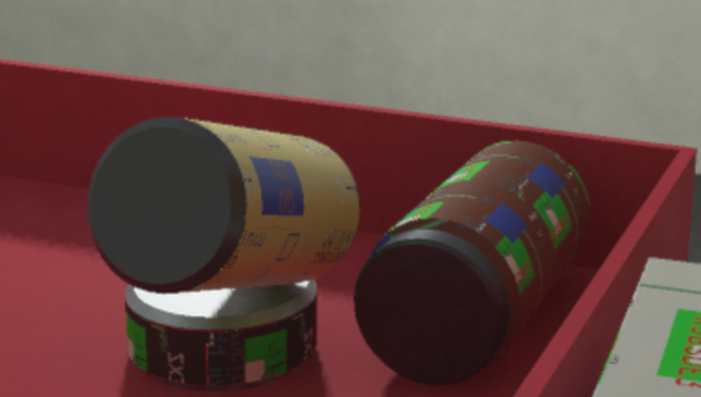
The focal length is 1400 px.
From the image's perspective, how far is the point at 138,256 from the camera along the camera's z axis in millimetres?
527

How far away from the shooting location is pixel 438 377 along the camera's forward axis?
0.605 meters

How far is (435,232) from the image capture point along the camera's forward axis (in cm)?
59.5

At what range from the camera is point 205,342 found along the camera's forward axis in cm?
60.0

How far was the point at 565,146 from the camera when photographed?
0.726m

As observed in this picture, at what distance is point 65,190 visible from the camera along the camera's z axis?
2.808 feet

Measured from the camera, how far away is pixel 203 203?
51.8 cm
